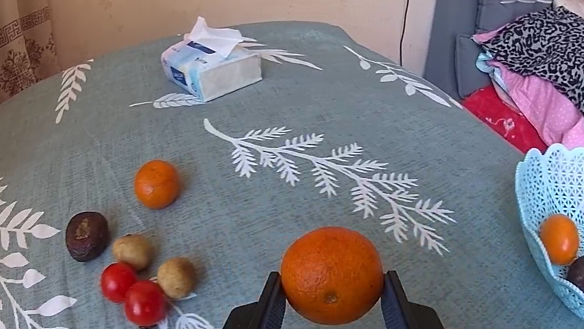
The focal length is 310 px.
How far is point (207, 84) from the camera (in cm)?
33.2
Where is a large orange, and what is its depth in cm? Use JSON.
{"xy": [331, 271], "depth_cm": 10.5}
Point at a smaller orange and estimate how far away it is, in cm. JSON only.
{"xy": [157, 182], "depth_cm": 21.5}
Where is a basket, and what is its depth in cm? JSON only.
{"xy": [559, 179], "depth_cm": 25.4}
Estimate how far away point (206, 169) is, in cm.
26.5
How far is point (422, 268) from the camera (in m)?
0.212
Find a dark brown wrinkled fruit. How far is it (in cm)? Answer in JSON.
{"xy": [86, 232], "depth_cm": 18.0}
